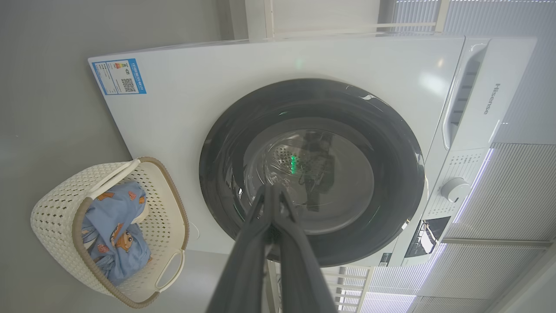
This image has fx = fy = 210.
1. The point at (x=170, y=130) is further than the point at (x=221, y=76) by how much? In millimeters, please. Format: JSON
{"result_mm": 67}
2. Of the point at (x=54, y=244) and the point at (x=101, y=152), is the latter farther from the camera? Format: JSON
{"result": true}
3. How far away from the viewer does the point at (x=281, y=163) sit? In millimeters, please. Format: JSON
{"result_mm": 517}
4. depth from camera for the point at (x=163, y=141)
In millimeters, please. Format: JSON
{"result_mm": 477}
